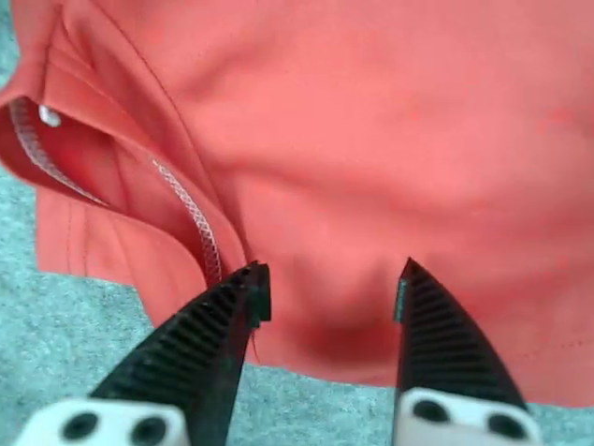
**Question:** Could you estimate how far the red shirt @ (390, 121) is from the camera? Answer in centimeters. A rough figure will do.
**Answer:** 13cm

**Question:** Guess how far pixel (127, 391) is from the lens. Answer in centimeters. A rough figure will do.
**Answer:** 8cm

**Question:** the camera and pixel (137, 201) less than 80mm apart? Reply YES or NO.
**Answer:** NO

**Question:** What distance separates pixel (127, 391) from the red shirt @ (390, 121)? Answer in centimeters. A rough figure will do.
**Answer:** 10cm

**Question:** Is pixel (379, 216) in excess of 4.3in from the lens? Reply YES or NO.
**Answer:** YES

